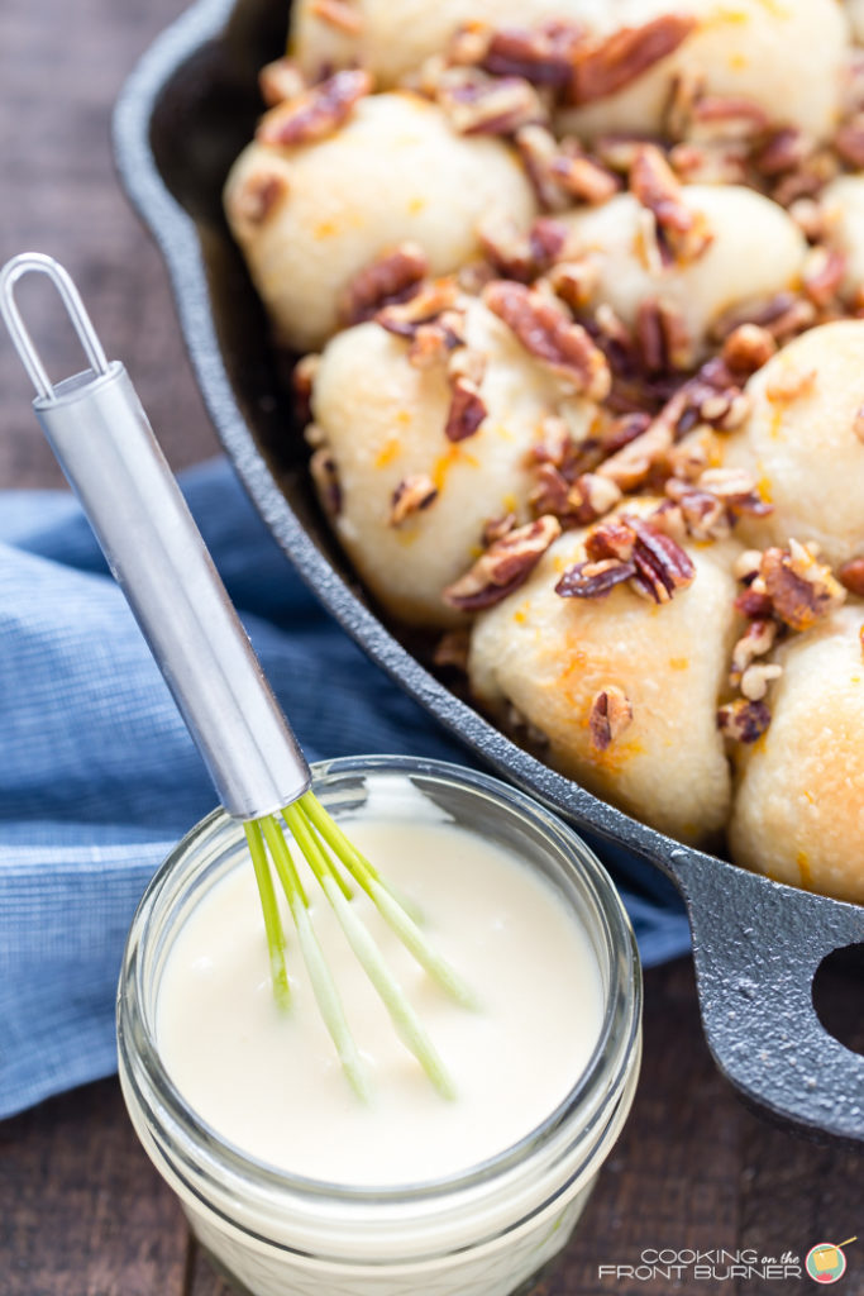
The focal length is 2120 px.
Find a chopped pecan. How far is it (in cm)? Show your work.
Position in the image: (629, 562)
Edge pixels: (563, 573), (688, 557)
Apparent span = sqrt((688 - 563)^2 + (573 - 557)^2) = 126 px
Real span: about 1.9 cm
Depth = focal length * real span / apparent span = 2120 * 1.9 / 126 = 32.0 cm
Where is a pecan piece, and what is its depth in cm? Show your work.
Position in the image: (550, 337)
Edge pixels: (491, 282), (607, 390)
Apparent span = sqrt((607 - 491)^2 + (390 - 282)^2) = 158 px
Real span: about 2.6 cm
Depth = focal length * real span / apparent span = 2120 * 2.6 / 158 = 34.9 cm
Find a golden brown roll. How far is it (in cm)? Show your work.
Position in the image: (630, 672)
Edge pixels: (524, 585), (728, 810)
Apparent span = sqrt((728 - 524)^2 + (810 - 585)^2) = 304 px
Real span: about 4.6 cm
Depth = focal length * real span / apparent span = 2120 * 4.6 / 304 = 32.1 cm
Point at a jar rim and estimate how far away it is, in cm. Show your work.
Position in the image: (416, 1191)
Edge pixels: (120, 1056), (638, 954)
Apparent span = sqrt((638 - 120)^2 + (1056 - 954)^2) = 528 px
Real span: about 7.2 cm
Depth = focal length * real span / apparent span = 2120 * 7.2 / 528 = 28.9 cm
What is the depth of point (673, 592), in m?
0.320
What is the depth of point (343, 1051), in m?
0.291
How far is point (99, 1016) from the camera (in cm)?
35.0
